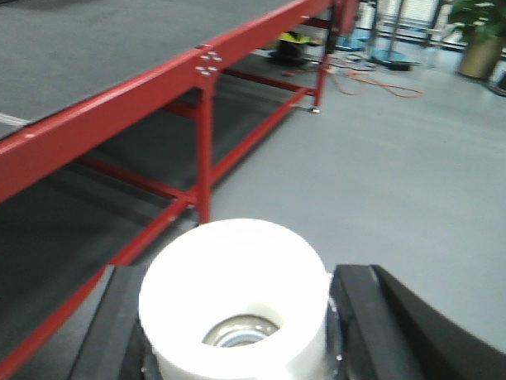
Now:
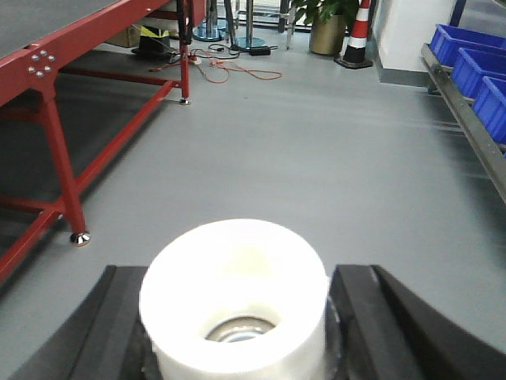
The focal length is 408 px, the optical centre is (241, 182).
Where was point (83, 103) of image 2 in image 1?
[220, 101]
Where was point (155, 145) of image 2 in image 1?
[280, 149]
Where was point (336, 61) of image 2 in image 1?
[485, 86]
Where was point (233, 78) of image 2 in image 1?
[367, 91]
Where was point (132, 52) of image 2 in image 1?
[270, 55]
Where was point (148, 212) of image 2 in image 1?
[267, 213]
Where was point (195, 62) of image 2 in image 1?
[329, 71]
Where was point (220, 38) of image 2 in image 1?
[358, 49]
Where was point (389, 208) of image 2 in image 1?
out of view
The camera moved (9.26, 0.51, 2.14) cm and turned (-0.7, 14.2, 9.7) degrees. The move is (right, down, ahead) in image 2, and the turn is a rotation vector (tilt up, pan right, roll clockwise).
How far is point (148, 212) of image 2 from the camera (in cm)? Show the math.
Match in image 1: (267, 213)
Lens distortion: small
Without the rotation = (267, 213) rotated by (0.7, -14.2, -9.7) degrees = (170, 212)
Disparity in x = 170 - 148 = 22 px
Pixels from centre = 170 - 241 = -71 px
Depth = (focal length · move right - pixels from centre · move ahead) / disparity = (408 · 9.26 - (-71) · 2.14) / 22 = (3778.08 - (-151.94)) / 22 = 3930.02 / 22 = 178.6 cm
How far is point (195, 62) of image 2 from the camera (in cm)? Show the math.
Match in image 1: (329, 71)
Lens distortion: small
Without the rotation = (329, 71) rotated by (0.7, -14.2, -9.7) degrees = (207, 63)
Disparity in x = 207 - 195 = 12 px
Pixels from centre = 207 - 241 = -34 px
Depth = (focal length · move right - pixels from centre · move ahead) / disparity = (408 · 9.26 - (-34) · 2.14) / 12 = (3778.08 - (-72.76)) / 12 = 3850.84 / 12 = 320.9 cm
